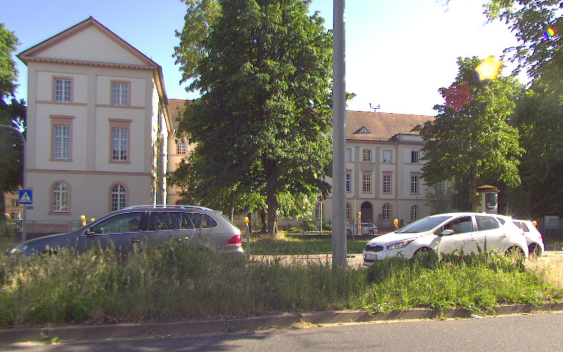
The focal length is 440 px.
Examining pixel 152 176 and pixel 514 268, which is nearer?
pixel 514 268

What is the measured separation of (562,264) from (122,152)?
120 feet

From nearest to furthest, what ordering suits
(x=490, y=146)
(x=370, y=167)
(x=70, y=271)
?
(x=70, y=271) < (x=490, y=146) < (x=370, y=167)

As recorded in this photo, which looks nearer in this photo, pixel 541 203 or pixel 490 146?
pixel 490 146

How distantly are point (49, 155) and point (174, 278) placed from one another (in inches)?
1219

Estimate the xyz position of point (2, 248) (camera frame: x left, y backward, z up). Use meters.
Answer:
(3.81, -6.01, -0.95)

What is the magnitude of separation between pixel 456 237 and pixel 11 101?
126ft

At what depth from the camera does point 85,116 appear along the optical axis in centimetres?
3353

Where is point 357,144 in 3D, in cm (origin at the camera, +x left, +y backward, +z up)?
(-1084, -6382, 428)

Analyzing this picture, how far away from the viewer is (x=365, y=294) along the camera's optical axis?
6.45 m

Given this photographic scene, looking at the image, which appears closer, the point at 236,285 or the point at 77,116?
the point at 236,285

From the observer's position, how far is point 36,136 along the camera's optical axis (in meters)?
32.8

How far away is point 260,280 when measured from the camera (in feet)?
22.4

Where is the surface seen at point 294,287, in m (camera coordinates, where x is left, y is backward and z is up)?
(-0.20, -6.44, -1.58)

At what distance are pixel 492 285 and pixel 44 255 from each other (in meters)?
7.05

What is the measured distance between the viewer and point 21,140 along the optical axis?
1457 inches

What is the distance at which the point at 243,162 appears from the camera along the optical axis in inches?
1031

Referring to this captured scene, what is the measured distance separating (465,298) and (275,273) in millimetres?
2923

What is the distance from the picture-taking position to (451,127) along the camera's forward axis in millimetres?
29371

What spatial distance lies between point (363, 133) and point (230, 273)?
6090 cm

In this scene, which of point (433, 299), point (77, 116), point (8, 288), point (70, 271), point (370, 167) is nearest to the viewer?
point (8, 288)

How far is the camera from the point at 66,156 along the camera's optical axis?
108 feet

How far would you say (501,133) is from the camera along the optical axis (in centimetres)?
2813
